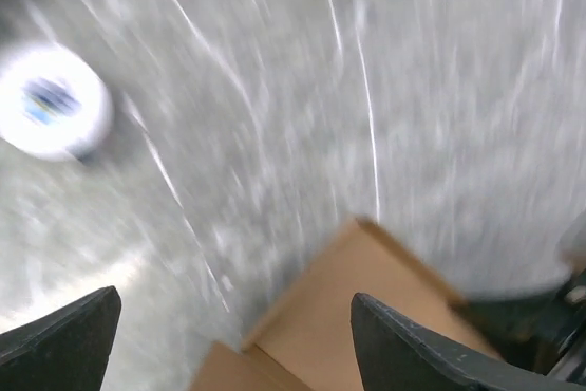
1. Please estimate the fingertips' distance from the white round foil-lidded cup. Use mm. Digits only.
212
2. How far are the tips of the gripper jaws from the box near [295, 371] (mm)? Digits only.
215
